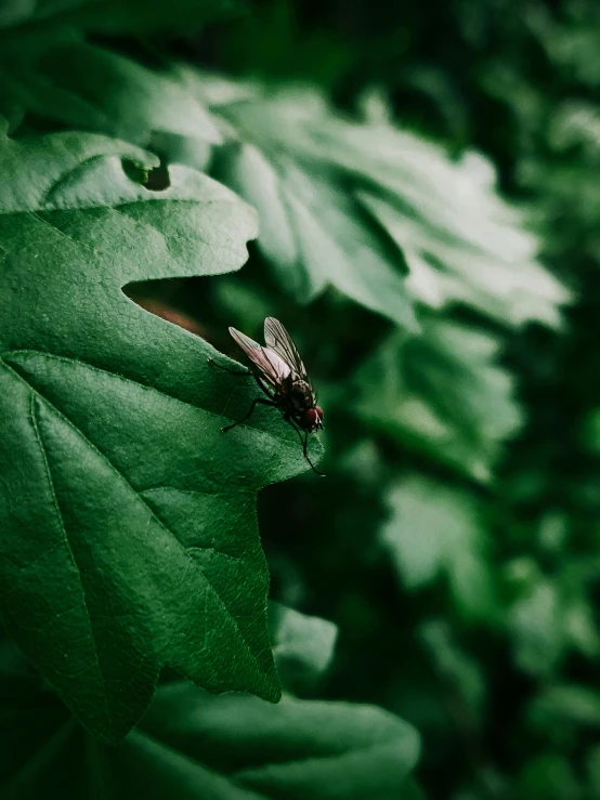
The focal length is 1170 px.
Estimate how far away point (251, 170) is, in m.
0.09
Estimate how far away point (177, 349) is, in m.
0.06
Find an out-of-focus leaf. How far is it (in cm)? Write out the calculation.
Location: (396, 199)
Opposite edges: (179, 73), (559, 303)
Apparent span = √((559 − 179)² + (303 − 73)²) = 444 px
Real span ≈ 3.6 cm
Distance from the camera = focal length × real span ÷ apparent span = 1170 × 3.6 ÷ 444 = 9.5 cm
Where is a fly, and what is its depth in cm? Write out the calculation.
Location: (281, 380)
Opposite edges: (234, 328), (321, 473)
Apparent span = √((321 − 234)² + (473 − 328)²) = 169 px
Real span ≈ 1.0 cm
Distance from the camera = focal length × real span ÷ apparent span = 1170 × 1.0 ÷ 169 = 6.9 cm
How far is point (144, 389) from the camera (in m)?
0.06
